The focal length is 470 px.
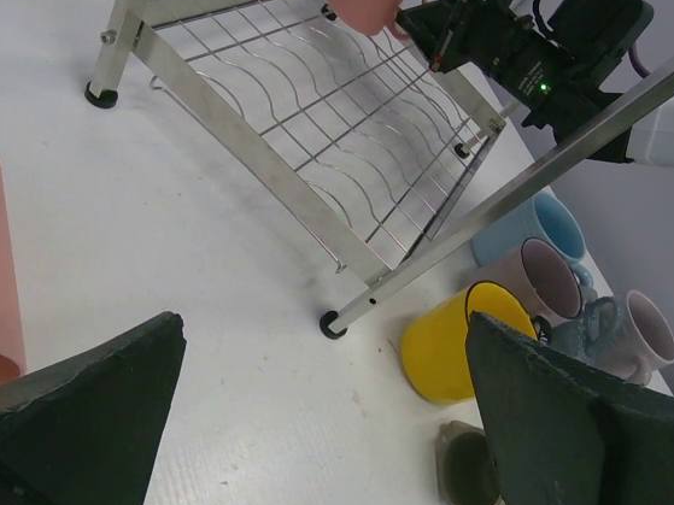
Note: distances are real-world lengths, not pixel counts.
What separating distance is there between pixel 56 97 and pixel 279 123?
0.19 metres

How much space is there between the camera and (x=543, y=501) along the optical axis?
0.314 ft

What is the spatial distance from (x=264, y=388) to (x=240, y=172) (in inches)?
7.52

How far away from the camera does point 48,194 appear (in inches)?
12.33

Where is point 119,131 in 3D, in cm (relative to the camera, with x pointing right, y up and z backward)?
(-17.1, 9.5, -36.9)

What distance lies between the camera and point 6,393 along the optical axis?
0.08m

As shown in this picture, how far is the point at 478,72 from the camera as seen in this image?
0.85 meters

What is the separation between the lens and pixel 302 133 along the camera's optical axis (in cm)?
49.3

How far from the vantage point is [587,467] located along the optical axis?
8.0 cm

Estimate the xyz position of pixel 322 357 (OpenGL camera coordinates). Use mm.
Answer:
(-12, -84, -374)

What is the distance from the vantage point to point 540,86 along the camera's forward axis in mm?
452

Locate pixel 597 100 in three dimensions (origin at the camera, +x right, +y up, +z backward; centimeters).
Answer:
(23.4, 13.7, -43.0)

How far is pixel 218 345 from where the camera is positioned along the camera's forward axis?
0.33m

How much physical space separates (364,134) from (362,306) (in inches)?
10.62

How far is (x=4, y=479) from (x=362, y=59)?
2.129 ft

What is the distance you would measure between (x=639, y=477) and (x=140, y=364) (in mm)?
102

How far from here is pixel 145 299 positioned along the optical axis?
0.32 m

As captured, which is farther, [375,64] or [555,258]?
[375,64]

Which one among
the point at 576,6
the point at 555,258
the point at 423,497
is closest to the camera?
the point at 423,497

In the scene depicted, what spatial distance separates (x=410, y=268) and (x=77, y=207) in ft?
0.76

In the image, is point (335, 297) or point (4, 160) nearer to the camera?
point (4, 160)

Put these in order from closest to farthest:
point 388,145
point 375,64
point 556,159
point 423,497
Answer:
point 556,159 < point 423,497 < point 388,145 < point 375,64

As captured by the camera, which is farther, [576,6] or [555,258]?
[555,258]
